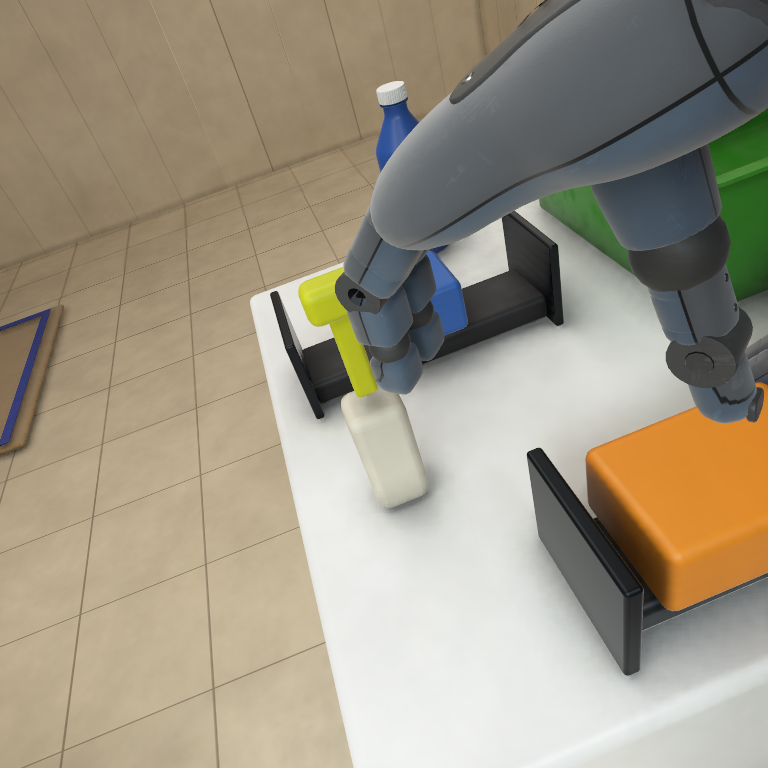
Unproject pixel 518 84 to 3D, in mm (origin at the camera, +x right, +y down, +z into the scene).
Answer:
(23, -51, 105)

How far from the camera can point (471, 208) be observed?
0.123 meters

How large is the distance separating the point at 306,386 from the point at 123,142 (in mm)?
3567

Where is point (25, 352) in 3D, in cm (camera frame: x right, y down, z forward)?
(-162.9, -14.3, 278.6)

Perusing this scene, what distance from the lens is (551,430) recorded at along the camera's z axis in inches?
22.15

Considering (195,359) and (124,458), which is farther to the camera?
(195,359)

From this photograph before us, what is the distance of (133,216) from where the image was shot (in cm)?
381.9

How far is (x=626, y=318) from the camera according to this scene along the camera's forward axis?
2.148ft

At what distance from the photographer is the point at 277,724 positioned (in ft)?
4.193

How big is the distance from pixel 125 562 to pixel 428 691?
60.49 inches

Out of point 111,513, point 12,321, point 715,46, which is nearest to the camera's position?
point 715,46

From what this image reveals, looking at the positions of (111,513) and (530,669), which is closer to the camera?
(530,669)

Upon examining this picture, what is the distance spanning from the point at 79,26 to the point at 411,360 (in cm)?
387.0

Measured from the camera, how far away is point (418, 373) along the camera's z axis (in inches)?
8.58

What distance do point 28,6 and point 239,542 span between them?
3.082 meters

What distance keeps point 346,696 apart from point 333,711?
963mm

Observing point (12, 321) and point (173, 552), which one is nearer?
point (173, 552)

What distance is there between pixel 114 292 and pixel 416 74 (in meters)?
2.247

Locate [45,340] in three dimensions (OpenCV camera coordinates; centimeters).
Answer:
(-156.0, -20.1, 282.7)

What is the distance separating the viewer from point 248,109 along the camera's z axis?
3.652 meters

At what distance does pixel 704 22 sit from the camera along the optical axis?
0.083m

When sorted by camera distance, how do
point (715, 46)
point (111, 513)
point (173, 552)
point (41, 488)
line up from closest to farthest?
point (715, 46) → point (173, 552) → point (111, 513) → point (41, 488)

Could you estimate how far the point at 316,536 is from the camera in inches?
21.18
